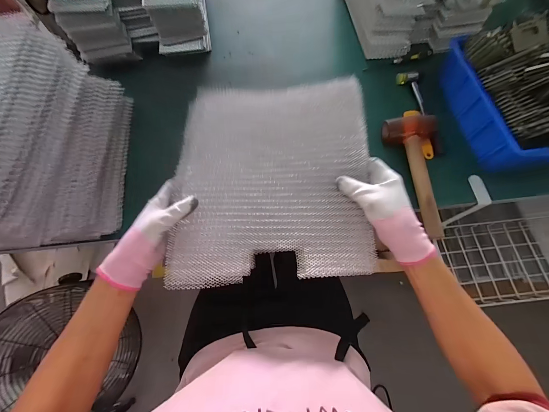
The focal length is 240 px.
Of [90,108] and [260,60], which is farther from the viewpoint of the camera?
[260,60]

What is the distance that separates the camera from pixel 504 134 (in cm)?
42.3

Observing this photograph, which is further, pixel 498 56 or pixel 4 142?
pixel 498 56

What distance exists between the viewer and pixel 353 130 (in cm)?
36.8

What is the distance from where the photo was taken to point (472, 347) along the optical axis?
0.285 m

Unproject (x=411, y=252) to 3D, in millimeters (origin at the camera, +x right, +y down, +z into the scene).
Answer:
(175, 60, 311)

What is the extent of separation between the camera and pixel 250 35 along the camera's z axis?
634 millimetres

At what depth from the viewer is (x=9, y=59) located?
0.324 m

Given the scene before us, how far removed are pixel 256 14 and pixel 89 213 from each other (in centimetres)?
63.9

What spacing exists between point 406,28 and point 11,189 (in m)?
0.793

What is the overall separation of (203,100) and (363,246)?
35.6 cm

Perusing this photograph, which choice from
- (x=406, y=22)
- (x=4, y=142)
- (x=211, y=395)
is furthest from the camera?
(x=406, y=22)

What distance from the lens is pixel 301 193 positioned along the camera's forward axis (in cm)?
35.8

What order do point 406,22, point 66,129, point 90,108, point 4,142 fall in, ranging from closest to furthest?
point 4,142, point 66,129, point 90,108, point 406,22

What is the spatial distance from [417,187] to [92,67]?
0.777 meters

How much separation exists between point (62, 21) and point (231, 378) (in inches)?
26.82

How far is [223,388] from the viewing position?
0.239 m

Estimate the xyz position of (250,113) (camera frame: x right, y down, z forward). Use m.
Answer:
(-0.040, -0.155, 0.407)

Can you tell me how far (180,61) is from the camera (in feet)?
2.241

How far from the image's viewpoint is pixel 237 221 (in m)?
0.350

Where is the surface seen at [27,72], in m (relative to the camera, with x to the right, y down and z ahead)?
(-0.347, -0.188, 0.340)

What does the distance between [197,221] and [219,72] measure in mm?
421

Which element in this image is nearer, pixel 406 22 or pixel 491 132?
pixel 491 132
